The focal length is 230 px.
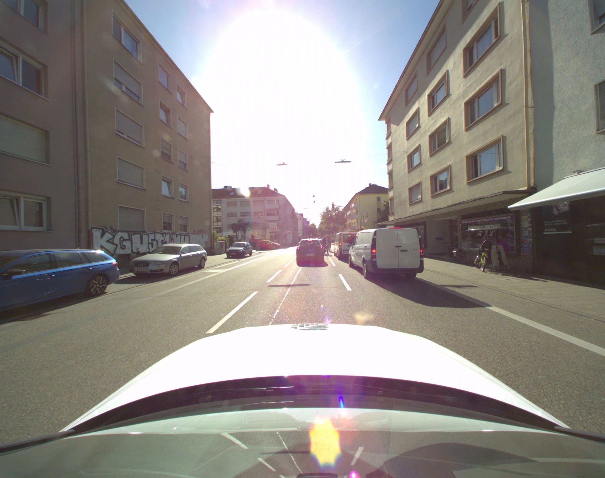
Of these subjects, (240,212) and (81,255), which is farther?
(240,212)

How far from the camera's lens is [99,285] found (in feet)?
23.4

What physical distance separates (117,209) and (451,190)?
63.1ft

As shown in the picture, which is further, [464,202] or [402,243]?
[464,202]

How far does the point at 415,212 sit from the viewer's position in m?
18.0

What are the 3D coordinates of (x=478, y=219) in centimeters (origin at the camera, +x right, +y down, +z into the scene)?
(828, -88, 1090)

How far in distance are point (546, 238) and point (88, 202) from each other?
19.3m

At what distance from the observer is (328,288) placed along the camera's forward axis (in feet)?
22.2

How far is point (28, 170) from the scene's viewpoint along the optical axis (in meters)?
8.86

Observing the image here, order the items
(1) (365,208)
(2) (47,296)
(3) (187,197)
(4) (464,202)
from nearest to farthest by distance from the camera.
(2) (47,296) → (4) (464,202) → (3) (187,197) → (1) (365,208)

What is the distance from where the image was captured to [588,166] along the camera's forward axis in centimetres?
653

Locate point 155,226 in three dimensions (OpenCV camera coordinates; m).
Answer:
(-10.57, -0.79, 15.85)

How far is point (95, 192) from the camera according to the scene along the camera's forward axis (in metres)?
11.6

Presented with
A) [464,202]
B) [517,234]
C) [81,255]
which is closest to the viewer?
[81,255]

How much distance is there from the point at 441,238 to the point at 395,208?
24.9ft

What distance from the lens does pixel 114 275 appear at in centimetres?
768

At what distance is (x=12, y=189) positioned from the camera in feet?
27.5

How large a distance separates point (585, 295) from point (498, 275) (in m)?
2.86

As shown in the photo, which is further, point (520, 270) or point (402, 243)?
point (520, 270)

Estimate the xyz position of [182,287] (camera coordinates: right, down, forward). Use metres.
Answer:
(-4.27, 1.71, 7.79)

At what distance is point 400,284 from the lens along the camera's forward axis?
290 inches

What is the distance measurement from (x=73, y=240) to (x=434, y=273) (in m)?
16.2

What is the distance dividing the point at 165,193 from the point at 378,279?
1716 centimetres
